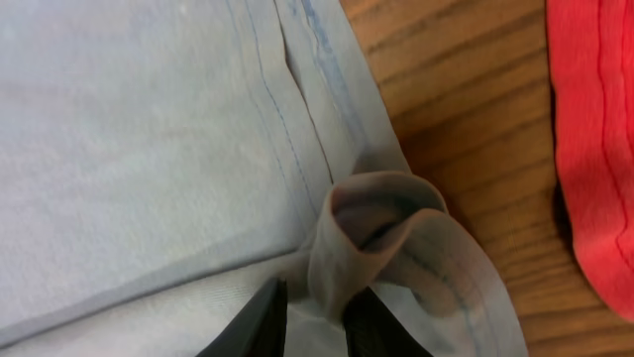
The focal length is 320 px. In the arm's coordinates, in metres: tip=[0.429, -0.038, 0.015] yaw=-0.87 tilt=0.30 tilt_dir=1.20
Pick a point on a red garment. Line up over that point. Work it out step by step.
Red garment: pixel (590, 24)
Spot straight below the gripper: (320, 271)
Error right in the picture ≈ 0.074 m
Error up in the picture ≈ 0.077 m
Picture right, in the arm's axes = (cos(yaw), sin(yaw)) = (cos(-0.87), sin(-0.87)) = (0.645, -0.764)
Picture up, in the arm's axes = (-sin(yaw), cos(yaw)) = (0.764, 0.645)
Move = error right · picture right + error up · picture up = 0.074 · (0.645, -0.764) + 0.077 · (0.764, 0.645) = (0.107, -0.007) m
Target = tip + move = (0.429, -0.038) + (0.107, -0.007) = (0.536, -0.045) m
Distance to move = √(0.107² + (-0.007)²) = 0.107 m
Lined up already (within 0.02 m)? 0.107 ≥ 0.02, so no
